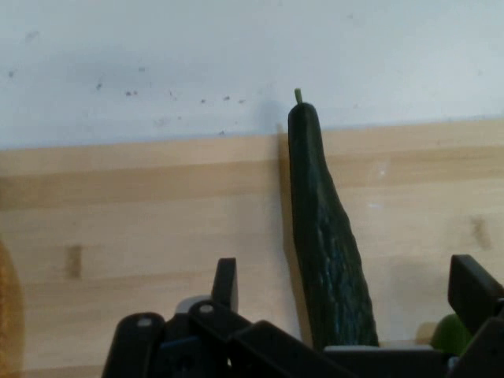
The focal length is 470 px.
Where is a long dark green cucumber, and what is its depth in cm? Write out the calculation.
Pixel: (336, 294)
Endpoints: (293, 225), (347, 215)
Size in pixels = sqrt((347 - 293)^2 + (225 - 215)^2) = 55 px
Physical size ≈ 3.1 cm
Depth = focal length * physical size / size in pixels = 470 * 3.1 / 55 = 26.5 cm
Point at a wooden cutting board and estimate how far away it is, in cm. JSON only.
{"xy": [114, 231], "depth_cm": 30.3}
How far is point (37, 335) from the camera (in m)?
0.277
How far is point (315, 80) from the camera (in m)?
0.372
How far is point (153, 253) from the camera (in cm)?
29.8
